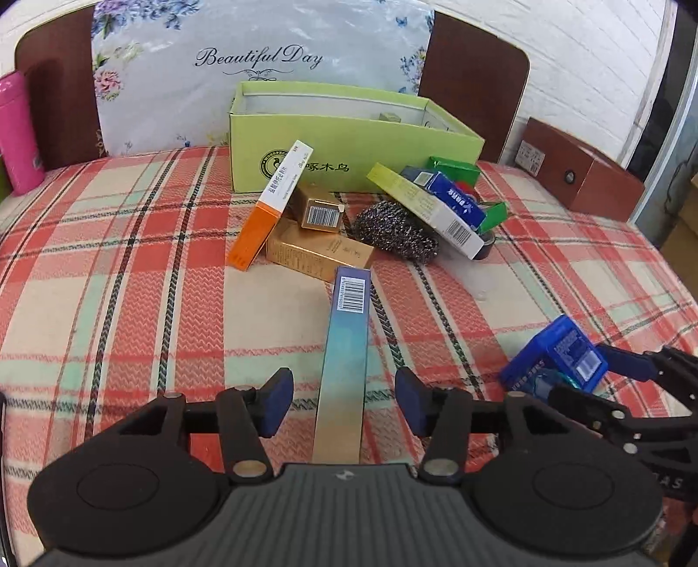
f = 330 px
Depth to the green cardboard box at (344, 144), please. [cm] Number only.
29.7
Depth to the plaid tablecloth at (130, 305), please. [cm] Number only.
20.4
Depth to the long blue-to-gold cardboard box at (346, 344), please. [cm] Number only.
16.7
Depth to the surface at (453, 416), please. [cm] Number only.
8.2
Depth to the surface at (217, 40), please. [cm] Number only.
30.1
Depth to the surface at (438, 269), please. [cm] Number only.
28.6
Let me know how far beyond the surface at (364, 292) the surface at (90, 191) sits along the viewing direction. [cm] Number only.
9.4
